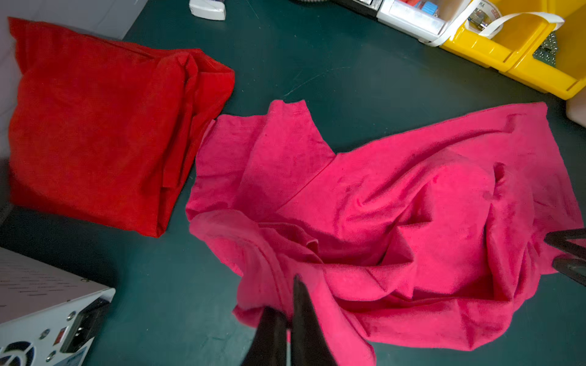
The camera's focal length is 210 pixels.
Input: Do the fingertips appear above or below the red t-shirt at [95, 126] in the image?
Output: The fingertips appear below the red t-shirt at [95, 126] in the image.
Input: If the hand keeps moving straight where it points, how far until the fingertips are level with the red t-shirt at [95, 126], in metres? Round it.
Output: Looking down the gripper's axis, the fingertips are behind the red t-shirt at [95, 126] by 0.17 m.
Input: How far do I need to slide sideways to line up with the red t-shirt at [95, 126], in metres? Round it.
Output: Taken left-right from the claw, the red t-shirt at [95, 126] is located 0.22 m to the left.
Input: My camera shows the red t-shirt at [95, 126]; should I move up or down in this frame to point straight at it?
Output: In image space, the end effector points at the red t-shirt at [95, 126] after moving up.
